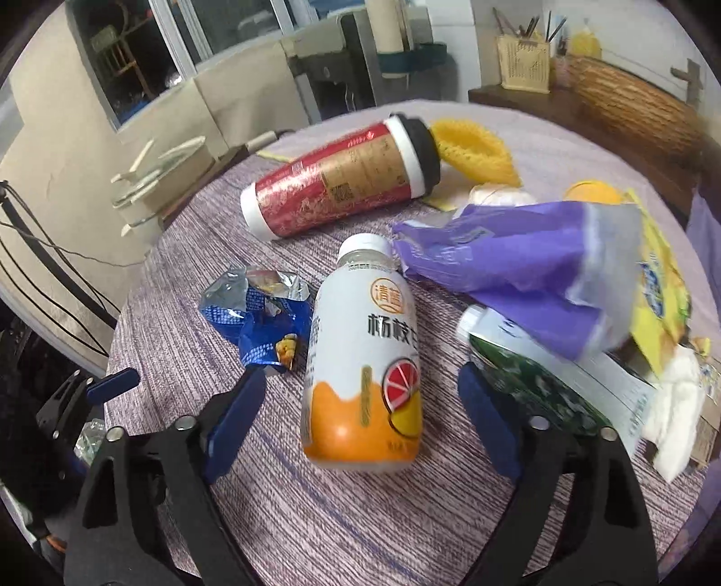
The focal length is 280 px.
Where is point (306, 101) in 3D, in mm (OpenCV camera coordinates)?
(-192, -663, 790)

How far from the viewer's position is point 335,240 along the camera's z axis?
0.26m

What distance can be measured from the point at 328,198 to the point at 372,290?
0.400 ft

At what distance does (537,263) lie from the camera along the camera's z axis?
84mm

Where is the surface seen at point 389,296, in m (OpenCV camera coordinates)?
(0.015, 0.003, 0.146)

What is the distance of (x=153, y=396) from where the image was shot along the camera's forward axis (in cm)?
20.1

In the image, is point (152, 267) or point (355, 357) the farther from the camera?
point (152, 267)

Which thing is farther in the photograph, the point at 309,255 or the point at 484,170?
the point at 309,255

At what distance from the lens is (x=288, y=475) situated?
14.7 cm

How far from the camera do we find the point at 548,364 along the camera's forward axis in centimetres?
10.7

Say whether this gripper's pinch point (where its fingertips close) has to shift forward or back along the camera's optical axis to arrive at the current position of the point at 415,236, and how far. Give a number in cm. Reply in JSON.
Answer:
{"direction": "forward", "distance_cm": 2.2}

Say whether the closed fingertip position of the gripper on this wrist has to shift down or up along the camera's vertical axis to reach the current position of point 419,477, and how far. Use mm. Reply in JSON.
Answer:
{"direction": "down", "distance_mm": 72}

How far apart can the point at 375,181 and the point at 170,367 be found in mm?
260

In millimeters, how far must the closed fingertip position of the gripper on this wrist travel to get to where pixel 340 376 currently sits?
14

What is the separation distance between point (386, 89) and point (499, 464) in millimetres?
754

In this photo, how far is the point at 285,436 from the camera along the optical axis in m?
0.16

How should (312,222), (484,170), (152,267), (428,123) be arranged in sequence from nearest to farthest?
(484,170) → (312,222) → (152,267) → (428,123)

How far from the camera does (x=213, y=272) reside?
281mm

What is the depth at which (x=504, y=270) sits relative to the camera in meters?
0.10

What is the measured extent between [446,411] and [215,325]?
0.17m

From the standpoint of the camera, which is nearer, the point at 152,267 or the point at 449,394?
the point at 449,394

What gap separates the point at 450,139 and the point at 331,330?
0.631 feet

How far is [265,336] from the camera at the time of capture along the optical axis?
166mm

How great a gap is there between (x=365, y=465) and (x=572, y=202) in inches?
5.33

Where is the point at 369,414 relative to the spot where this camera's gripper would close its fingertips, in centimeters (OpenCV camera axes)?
(0.2, 1.6, -2.1)

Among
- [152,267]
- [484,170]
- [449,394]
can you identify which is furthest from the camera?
[152,267]

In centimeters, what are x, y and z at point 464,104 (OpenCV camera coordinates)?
(19.5, -35.3, 41.1)
